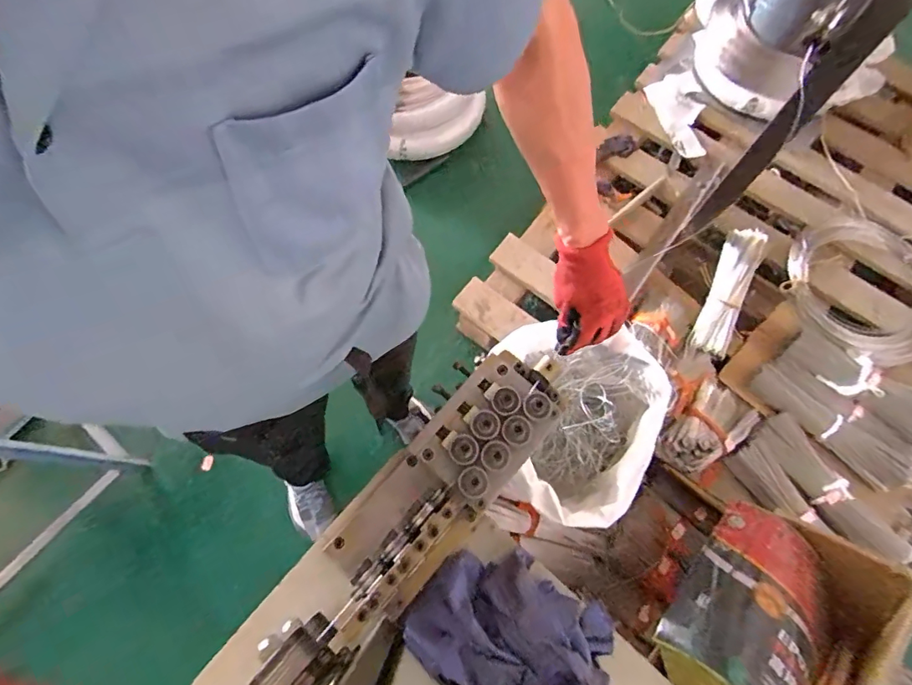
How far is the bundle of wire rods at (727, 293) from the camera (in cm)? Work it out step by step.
Opposite edges: (752, 229), (704, 353)
Physical size ≈ 32.8 cm
Size in pixels = √((752 − 704)² + (353 − 229)²) = 133 px
Focal length ≈ 480 px
Depth = focal length × physical size ÷ size in pixels = 480 × 32.8 ÷ 133 = 118.4 cm
